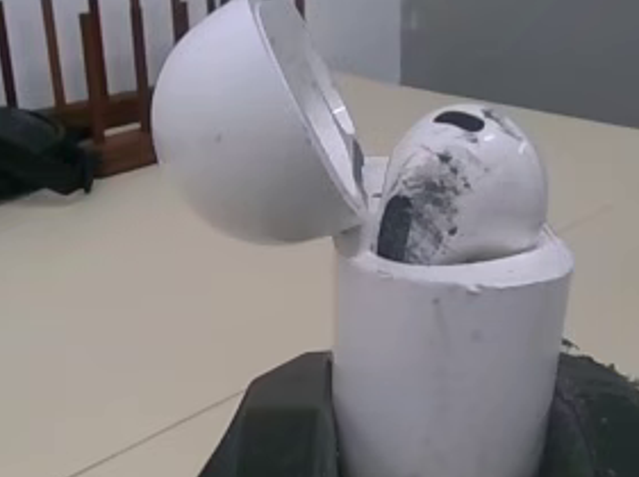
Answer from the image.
Not the length, the width: how wide is the lid located at (246, 119)?
Answer: 1.6 cm
I'd like the distance from the camera to the case located at (446, 380).
[A] 1.8 cm [B] 3.7 cm [C] 7.3 cm [D] 0.9 cm
Answer: C
